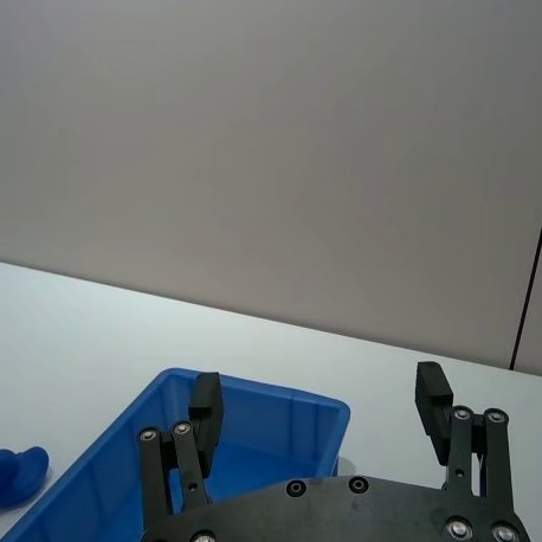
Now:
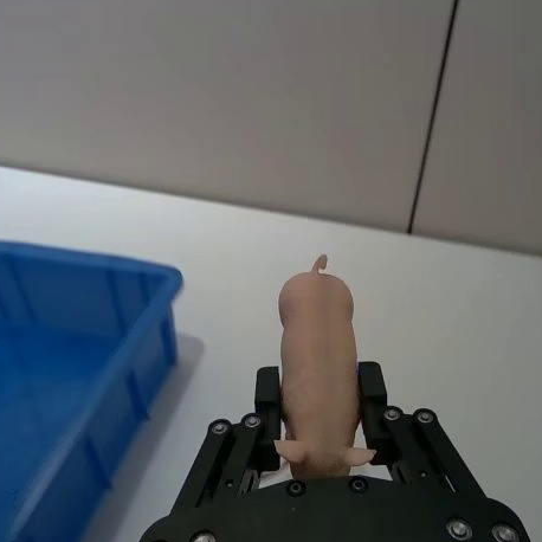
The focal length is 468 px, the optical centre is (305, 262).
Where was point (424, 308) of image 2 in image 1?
[538, 442]
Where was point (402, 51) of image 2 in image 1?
[506, 225]
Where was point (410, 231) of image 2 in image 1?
[512, 367]
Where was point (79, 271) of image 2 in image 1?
[267, 401]
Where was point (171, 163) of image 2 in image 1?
[302, 302]
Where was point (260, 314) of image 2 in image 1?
[396, 440]
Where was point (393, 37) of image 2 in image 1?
[498, 214]
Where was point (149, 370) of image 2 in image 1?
hidden
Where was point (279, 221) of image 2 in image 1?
[396, 355]
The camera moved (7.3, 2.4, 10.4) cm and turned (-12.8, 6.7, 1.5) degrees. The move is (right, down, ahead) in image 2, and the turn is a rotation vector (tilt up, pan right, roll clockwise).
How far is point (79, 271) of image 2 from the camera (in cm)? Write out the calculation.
In image 1: (267, 401)
Lens distortion: small
With the camera's turn undone = (267, 401) rotated by (12.8, -6.7, -1.5) degrees = (216, 295)
Shift in x = 216 - 79 = 137 px
Pixels from centre = 216 - 305 = -89 px
Depth = (focal length * move right - pixels from centre * move ahead) / shift = (468 * 7.3 - (-89) * 10.4) / 137 = (3416.4 - (-925.6)) / 137 = 4342 / 137 = 31.7 cm
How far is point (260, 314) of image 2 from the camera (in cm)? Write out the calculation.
In image 1: (396, 440)
Lens distortion: small
With the camera's turn undone = (396, 440) rotated by (12.8, -6.7, -1.5) degrees = (340, 325)
Shift in x = 340 - 260 = 80 px
Pixels from centre = 340 - 305 = 35 px
Depth = (focal length * move right - pixels from centre * move ahead) / shift = (468 * 7.3 - 35 * 10.4) / 80 = (3416.4 - 364) / 80 = 3052.4 / 80 = 38.2 cm
